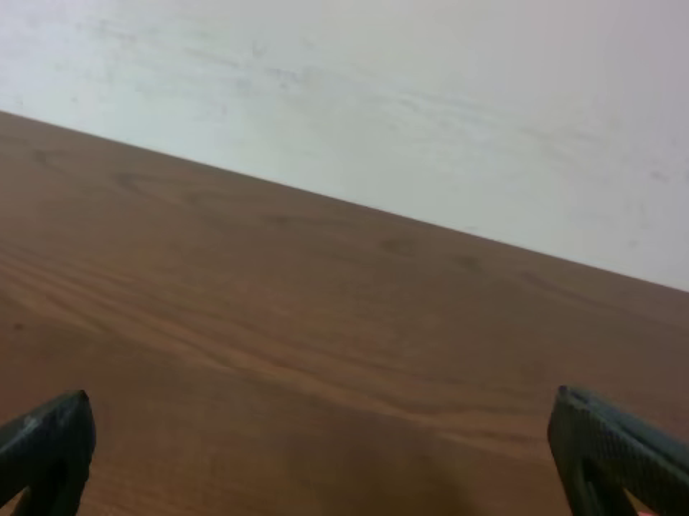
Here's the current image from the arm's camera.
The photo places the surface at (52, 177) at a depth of 51 cm.
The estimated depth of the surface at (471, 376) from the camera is 38 cm.
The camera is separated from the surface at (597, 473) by 8 cm.
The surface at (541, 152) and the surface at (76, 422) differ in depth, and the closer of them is the surface at (76, 422).
